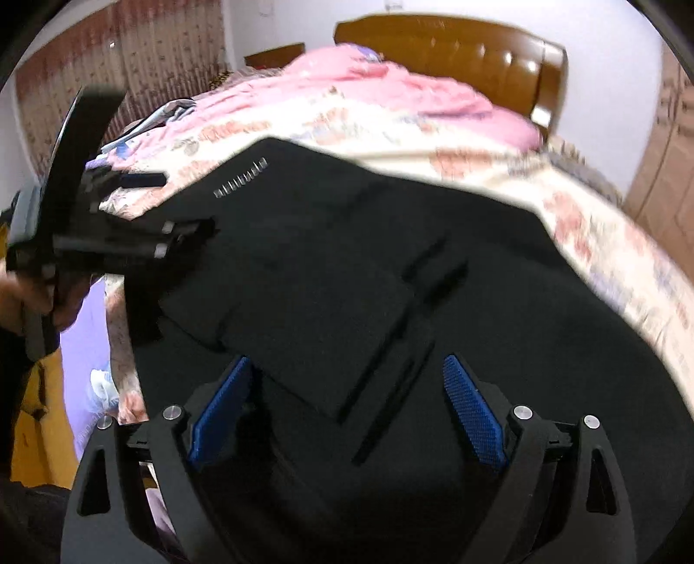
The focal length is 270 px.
Operator: Does the spot at (450, 345) lie beyond 5.8 centimetres of the camera? Yes or no?
Robot: yes
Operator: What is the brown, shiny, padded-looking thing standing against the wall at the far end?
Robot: A bed headboard
Operator: Guess how far the spot at (332, 398) is from the lens.
Robot: 10.0 centimetres
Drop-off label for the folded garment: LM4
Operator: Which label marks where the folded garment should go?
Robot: The folded garment should go to LM4.
Operator: What's the camera depth reading for the pants @ (347, 270)?
Robot: 13.2 centimetres
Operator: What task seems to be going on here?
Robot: Folding or handling clothing on a bed
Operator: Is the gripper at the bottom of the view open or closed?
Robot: Open
